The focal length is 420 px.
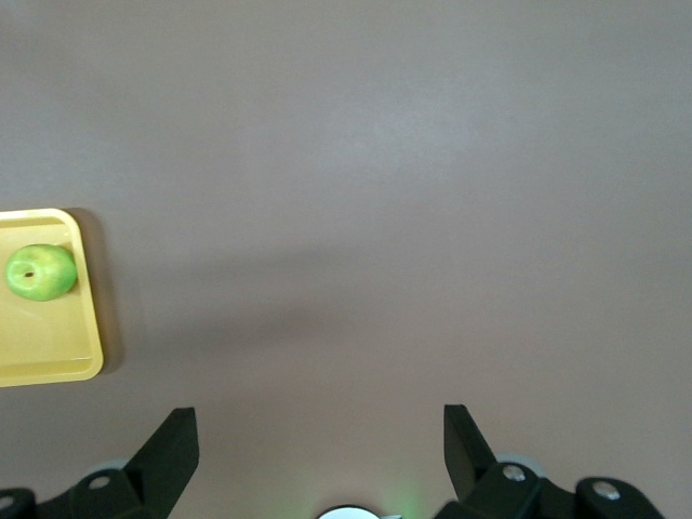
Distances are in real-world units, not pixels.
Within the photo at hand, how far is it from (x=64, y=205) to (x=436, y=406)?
2.165 ft

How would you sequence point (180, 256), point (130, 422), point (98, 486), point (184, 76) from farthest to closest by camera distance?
1. point (130, 422)
2. point (180, 256)
3. point (184, 76)
4. point (98, 486)

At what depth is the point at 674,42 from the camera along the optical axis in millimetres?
590

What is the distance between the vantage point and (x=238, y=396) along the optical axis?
68.3 centimetres

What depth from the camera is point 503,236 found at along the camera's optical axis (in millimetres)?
639

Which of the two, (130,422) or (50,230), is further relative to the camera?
(130,422)

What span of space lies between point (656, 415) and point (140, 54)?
0.990 meters

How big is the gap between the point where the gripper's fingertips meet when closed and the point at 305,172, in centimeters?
49.6

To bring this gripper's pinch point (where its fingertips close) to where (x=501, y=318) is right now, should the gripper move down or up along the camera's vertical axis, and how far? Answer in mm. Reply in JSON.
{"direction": "down", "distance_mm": 31}

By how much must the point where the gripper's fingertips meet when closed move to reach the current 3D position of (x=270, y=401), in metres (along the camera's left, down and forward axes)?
(0.117, 0.171, 0.522)

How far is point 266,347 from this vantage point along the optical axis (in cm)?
66.8

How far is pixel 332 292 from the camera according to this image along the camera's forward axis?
2.140 feet

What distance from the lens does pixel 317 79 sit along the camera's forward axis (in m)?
0.594

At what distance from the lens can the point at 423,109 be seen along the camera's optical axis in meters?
0.604

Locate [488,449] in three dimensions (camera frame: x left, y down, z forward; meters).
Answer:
(-0.040, 0.054, 0.119)

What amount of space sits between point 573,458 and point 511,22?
0.706m

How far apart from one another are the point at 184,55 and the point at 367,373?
0.548 m

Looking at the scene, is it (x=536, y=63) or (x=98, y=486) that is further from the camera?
(x=536, y=63)

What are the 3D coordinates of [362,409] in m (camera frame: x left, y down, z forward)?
(-0.023, 0.245, 0.690)

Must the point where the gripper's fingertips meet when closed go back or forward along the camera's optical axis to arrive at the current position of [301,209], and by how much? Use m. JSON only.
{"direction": "forward", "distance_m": 0.465}

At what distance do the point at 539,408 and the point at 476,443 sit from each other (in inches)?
26.27

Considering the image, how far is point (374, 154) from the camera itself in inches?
24.19

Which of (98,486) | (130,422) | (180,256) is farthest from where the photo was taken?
(130,422)

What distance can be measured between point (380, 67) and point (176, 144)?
0.314 metres

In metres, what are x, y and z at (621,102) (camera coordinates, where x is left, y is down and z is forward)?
(-0.398, -0.232, 0.605)

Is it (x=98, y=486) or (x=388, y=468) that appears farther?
(x=388, y=468)

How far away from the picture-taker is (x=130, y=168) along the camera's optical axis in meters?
0.614
